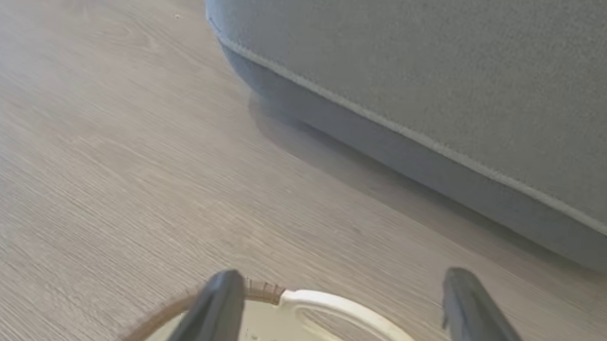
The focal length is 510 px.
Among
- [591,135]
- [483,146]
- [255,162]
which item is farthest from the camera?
[255,162]

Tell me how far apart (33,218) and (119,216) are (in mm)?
83

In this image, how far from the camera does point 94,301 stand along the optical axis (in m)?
0.479

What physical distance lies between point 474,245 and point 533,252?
6.9 centimetres

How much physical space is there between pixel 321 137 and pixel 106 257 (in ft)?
0.948

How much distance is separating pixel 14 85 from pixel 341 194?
0.434 meters

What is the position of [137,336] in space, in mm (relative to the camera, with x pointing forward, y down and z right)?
(291, 96, -95)

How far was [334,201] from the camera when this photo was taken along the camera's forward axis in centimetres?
58.2

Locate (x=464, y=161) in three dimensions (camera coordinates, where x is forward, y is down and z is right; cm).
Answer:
(46.1, -0.8, 14.9)

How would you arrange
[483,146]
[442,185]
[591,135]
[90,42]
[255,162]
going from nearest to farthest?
[591,135] → [483,146] → [442,185] → [255,162] → [90,42]

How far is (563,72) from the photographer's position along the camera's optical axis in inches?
14.32

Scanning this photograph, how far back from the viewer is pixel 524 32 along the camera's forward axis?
369 mm

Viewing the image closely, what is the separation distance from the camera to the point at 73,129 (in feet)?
2.079

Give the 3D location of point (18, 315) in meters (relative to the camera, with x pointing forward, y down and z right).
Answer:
(0.465, 0.131, -0.255)

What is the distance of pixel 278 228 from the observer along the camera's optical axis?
55.1 centimetres

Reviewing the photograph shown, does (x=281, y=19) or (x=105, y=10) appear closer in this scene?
(x=281, y=19)

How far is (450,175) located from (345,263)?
14.2 cm

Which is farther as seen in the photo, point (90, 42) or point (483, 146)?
point (90, 42)

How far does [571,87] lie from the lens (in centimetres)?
36.4

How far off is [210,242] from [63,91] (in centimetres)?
30.6

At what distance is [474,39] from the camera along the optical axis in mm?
395

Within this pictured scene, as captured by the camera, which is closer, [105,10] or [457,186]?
[457,186]

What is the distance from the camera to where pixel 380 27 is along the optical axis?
44.2 cm
